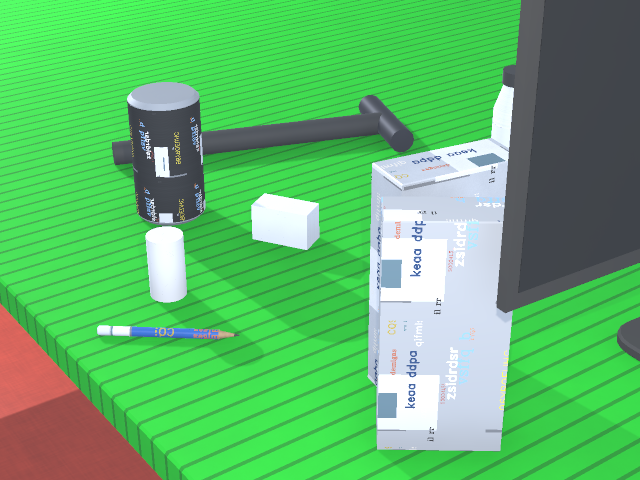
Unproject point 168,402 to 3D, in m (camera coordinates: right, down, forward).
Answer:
(-0.110, 0.118, 0.815)

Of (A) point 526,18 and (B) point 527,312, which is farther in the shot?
(B) point 527,312

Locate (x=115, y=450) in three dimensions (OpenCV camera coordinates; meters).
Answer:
(-0.333, 0.342, 1.831)

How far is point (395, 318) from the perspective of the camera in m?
0.72

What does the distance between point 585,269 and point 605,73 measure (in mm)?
127

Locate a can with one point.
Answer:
(167, 152)

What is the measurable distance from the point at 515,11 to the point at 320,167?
0.64m

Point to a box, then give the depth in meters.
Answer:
(441,325), 0.718 meters

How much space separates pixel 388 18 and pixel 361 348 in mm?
885

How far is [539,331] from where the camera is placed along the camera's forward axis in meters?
0.90

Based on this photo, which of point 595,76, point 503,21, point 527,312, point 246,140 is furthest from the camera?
point 503,21

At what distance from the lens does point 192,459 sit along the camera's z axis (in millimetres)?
757

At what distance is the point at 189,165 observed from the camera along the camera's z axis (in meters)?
1.04

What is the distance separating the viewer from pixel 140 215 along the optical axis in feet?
3.51

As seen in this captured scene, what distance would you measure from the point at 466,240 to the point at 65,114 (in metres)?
0.76

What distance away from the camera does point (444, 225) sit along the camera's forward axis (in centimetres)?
68.5

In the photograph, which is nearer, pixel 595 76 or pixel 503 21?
pixel 595 76

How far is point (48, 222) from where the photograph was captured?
1.07 meters

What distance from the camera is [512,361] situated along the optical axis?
860mm
